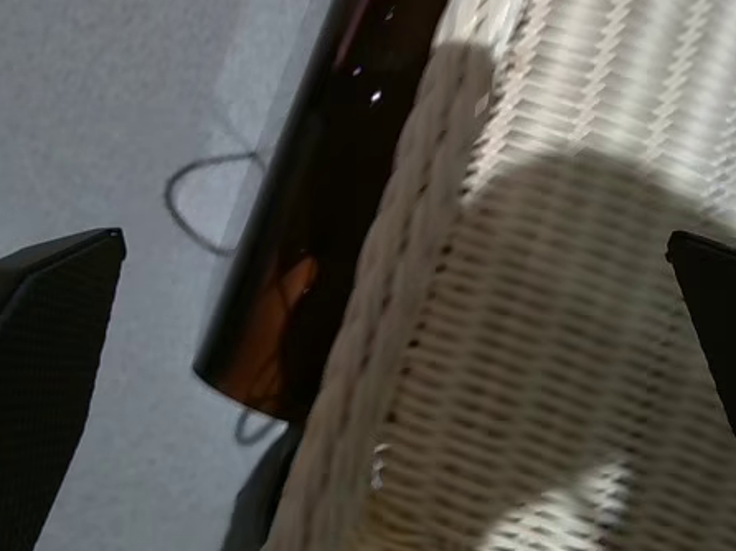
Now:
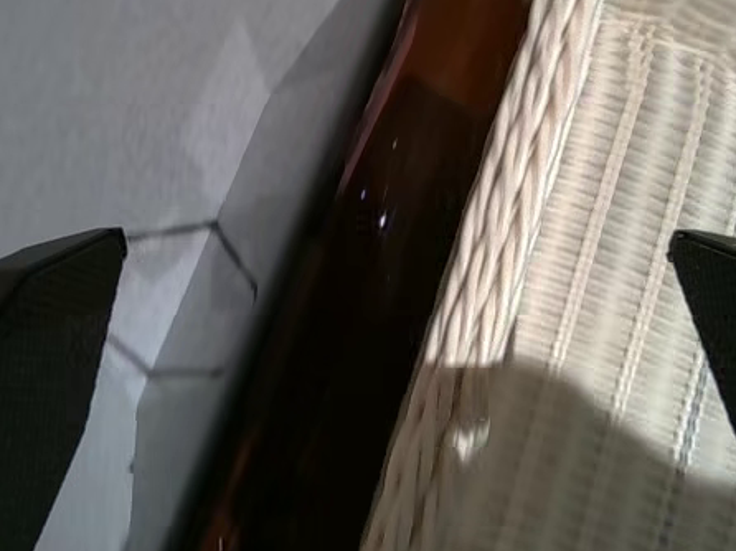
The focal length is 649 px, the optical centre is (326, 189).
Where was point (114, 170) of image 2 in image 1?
[179, 49]
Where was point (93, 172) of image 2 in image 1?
[159, 51]
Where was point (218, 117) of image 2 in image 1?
out of view
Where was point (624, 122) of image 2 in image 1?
out of view
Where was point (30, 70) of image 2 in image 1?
out of view
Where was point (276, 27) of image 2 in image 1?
out of view
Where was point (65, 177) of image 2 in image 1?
[134, 58]
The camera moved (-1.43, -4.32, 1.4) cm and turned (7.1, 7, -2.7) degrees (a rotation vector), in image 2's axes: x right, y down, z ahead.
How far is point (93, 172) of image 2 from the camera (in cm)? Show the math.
Same point in image 1: (159, 51)
Lens distortion: small
Without the rotation = (159, 51) rotated by (-7.1, -7, 2.7) degrees = (80, 120)
Shift in y = 120 − 172 = -52 px
Pixels from centre = 120 − 189 = -69 px
Depth = (focal length × move down − pixels from centre × move ahead) / shift = (649 × (-4.32) − (-69) × 1.4) / (-52) = (-2803.68 − (-96.6)) / (-52) = -2707.08 / (-52) = 52.1 cm
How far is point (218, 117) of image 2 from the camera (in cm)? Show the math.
Same point in image 1: out of view, so can't triangulate
Estimated depth ≈ 52.6 cm
